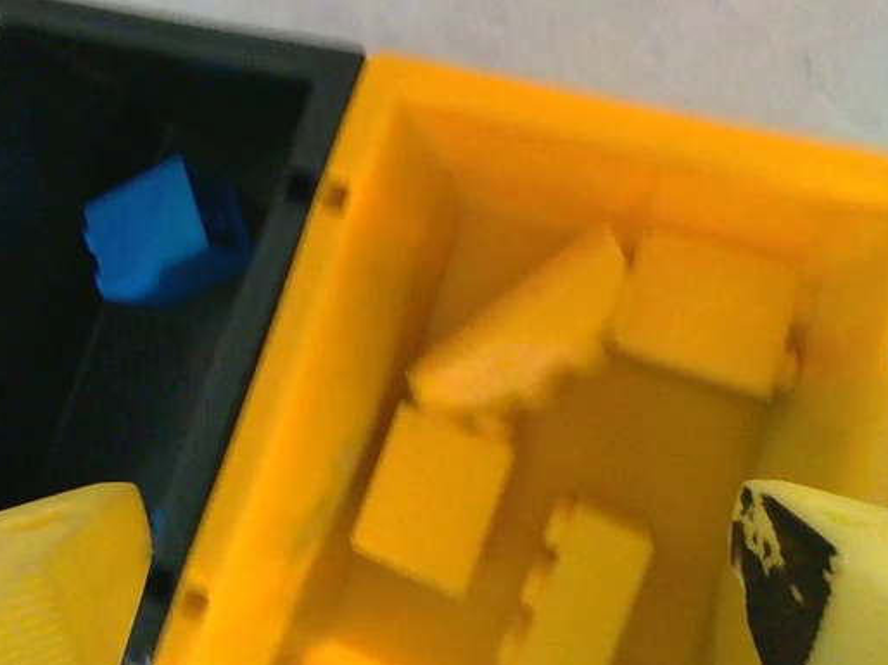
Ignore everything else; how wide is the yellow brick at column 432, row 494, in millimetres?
Roughly 32 mm.
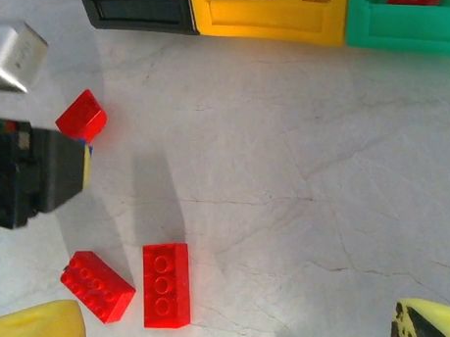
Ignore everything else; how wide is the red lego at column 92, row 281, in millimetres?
Roughly 34 mm.
